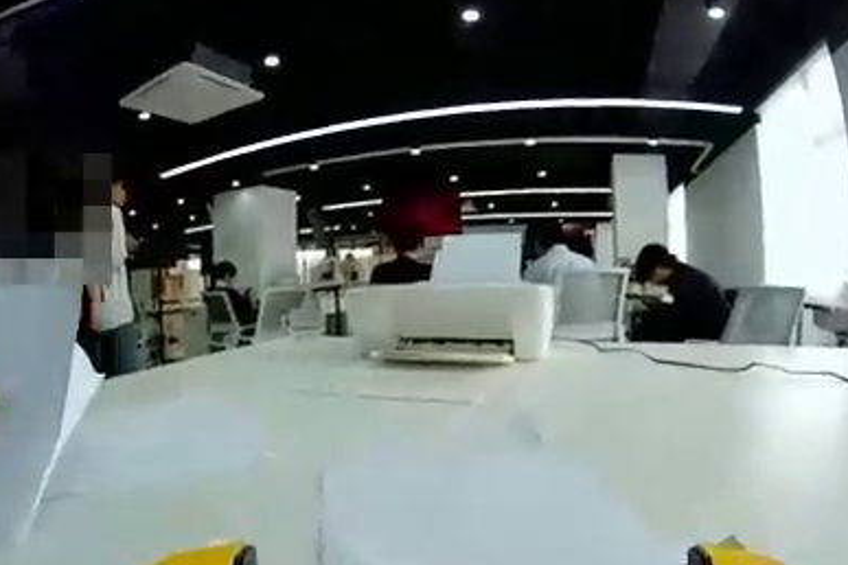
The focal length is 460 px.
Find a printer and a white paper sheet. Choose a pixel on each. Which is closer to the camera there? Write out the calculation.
Printer: pixel (465, 325), depth ~ 91.6 cm
White paper sheet: pixel (472, 561), depth ~ 24.4 cm
Comparison: 24.4 < 91.6
Closer: white paper sheet
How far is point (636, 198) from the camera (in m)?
5.12
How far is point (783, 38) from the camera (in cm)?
225.9
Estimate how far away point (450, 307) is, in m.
0.90
